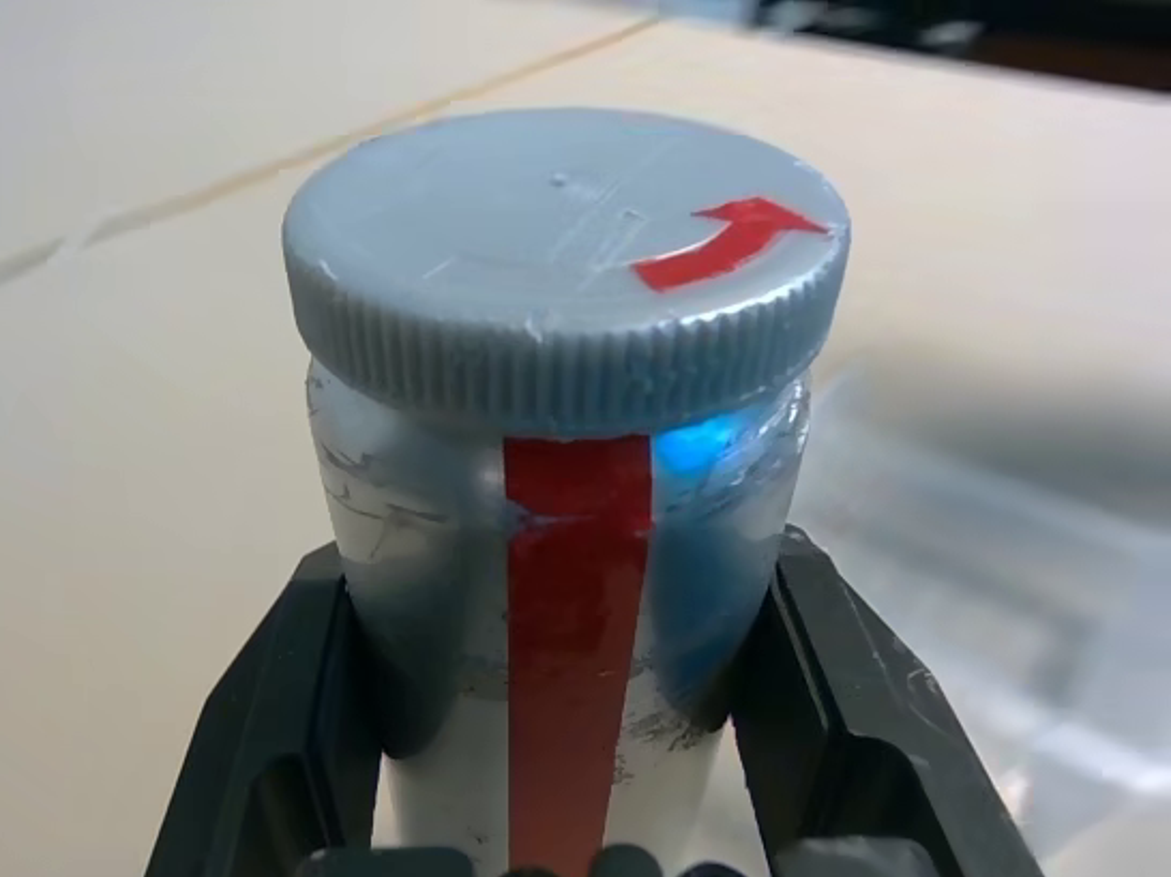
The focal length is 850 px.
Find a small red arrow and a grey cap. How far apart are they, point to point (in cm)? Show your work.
Small red arrow: at (758, 221), depth ≈ 6.9 cm
Grey cap: at (550, 271), depth ≈ 6.4 cm
Difference across the image ≈ 1.8 cm
Depth difference = 6.9 − 6.4 = 0.5 cm
Distance = √(difference across the image² + depth difference²) = √(1.8² + 0.5²) = 1.9 cm
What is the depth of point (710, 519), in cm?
7.3
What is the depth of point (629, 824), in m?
0.101
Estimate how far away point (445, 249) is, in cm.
6.7
